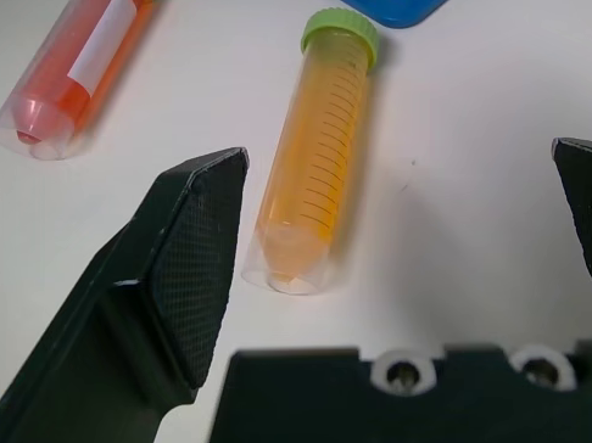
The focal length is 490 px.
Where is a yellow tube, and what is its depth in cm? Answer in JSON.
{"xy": [316, 155], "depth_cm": 17.3}
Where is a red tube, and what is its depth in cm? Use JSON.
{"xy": [82, 49], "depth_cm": 21.6}
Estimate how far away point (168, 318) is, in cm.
6.4
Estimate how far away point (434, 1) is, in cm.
23.6
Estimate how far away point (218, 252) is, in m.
0.083
